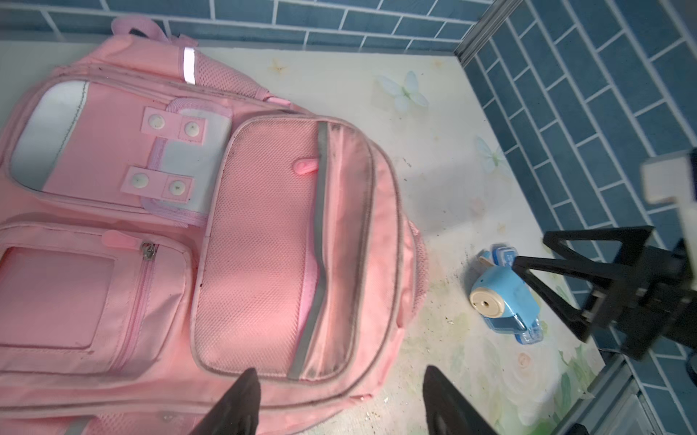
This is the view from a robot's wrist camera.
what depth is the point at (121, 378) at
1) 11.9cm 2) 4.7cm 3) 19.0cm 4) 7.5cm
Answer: 3)
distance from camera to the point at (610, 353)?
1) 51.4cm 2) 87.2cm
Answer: 1)
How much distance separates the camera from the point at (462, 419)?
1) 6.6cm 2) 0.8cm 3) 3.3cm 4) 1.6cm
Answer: 1)
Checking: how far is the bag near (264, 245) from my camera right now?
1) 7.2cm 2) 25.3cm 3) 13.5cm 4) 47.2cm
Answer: 2)
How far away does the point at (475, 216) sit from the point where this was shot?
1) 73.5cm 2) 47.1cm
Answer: 2)
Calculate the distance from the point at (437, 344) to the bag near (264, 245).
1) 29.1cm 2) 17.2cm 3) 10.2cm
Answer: 1)
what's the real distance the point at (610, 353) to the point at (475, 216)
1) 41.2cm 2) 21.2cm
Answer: 1)
